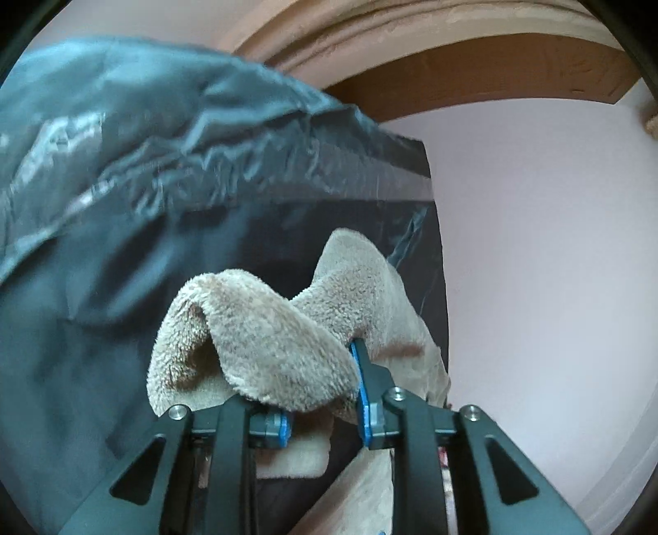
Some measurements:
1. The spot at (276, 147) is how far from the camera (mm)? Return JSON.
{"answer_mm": 151}
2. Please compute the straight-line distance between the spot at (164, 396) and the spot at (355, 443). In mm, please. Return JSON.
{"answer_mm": 202}
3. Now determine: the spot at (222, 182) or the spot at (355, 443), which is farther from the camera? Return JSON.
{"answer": "spot at (355, 443)"}
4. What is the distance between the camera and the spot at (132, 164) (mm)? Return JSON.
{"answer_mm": 83}
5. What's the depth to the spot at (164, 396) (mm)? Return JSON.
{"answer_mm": 79}
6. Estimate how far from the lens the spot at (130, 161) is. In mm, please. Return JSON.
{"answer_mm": 82}
